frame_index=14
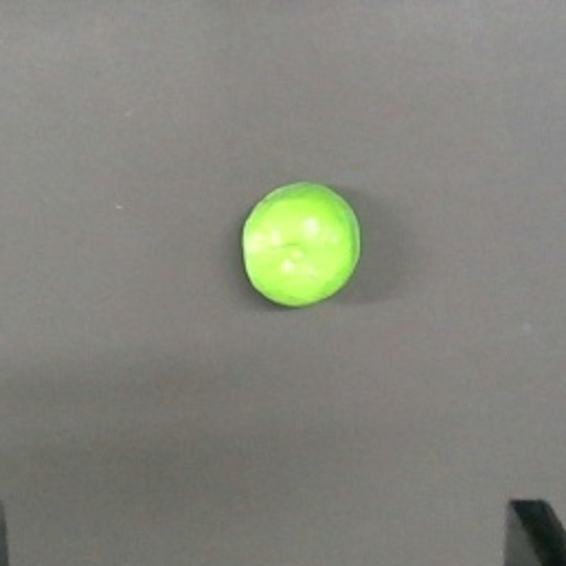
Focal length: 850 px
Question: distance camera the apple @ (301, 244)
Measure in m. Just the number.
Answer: 0.512

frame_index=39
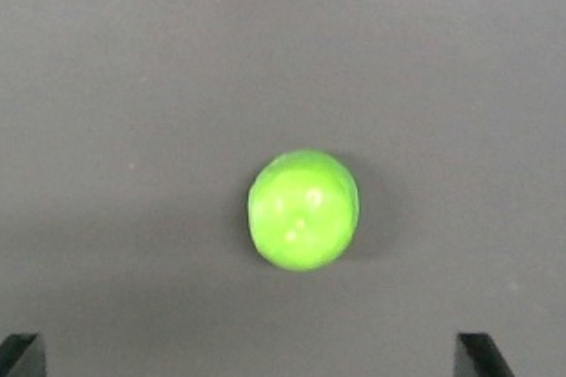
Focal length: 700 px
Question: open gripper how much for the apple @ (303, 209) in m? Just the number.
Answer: 0.074

